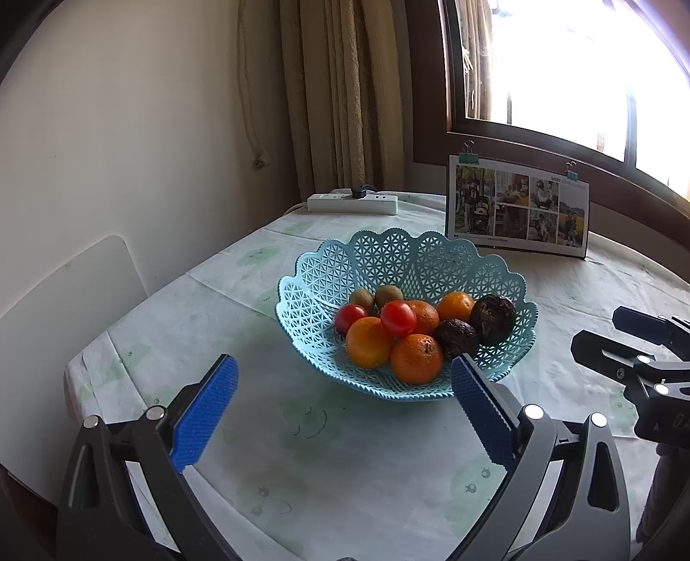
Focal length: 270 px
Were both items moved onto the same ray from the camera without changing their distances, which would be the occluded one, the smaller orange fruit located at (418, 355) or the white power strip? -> The white power strip.
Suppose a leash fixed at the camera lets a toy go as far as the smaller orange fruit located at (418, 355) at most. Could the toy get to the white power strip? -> No.
